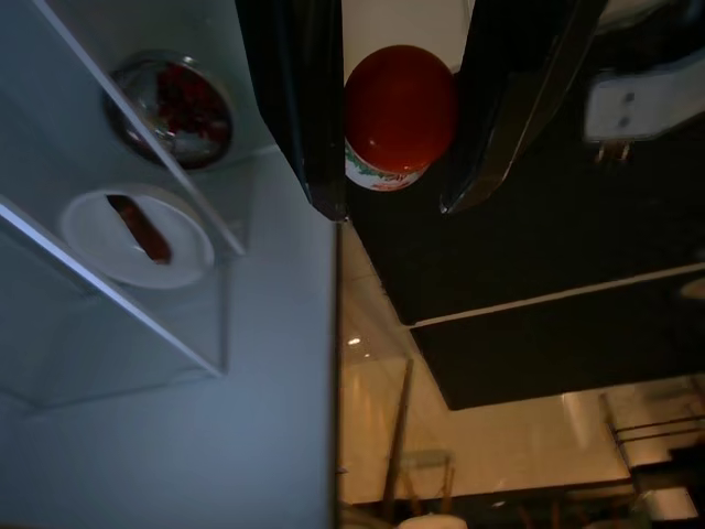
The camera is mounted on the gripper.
How far does the camera sit from the bowl at x=171, y=97 in cm? Digits only.
55.3

Depth reading at pixel x=437, y=87 in cm? Digits only.
8.1

Tell me the distance from the viewpoint to pixel x=327, y=252. (Unit: cm) Digits only.
54.5

Is the bottle at x=398, y=111 more distant from the camera than 14 cm?
No.

From the camera's point of view, which is nearer: pixel x=311, y=487 or pixel x=223, y=389?
pixel x=311, y=487

